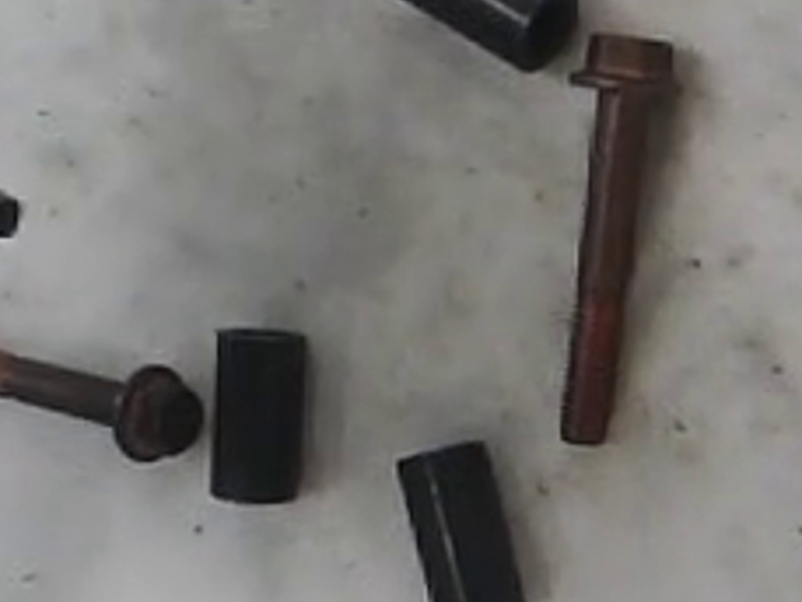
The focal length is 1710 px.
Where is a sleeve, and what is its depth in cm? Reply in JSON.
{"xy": [260, 411], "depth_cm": 33.6}
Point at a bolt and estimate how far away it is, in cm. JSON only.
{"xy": [61, 386], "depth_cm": 35.8}
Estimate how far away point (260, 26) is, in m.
0.341
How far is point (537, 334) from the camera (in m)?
0.325
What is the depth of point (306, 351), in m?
0.345
